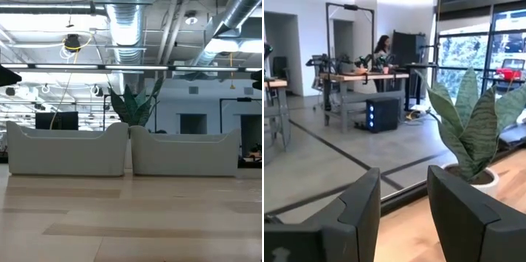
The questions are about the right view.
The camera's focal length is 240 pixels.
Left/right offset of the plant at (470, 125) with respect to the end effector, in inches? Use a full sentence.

Centering the tool tip on the plant at (470, 125) calls for a sideways translation of 4.5in to the right.

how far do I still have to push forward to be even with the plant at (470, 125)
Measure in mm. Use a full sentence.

The forward offset of the plant at (470, 125) from the gripper's fingertips along the approach axis is 223mm.

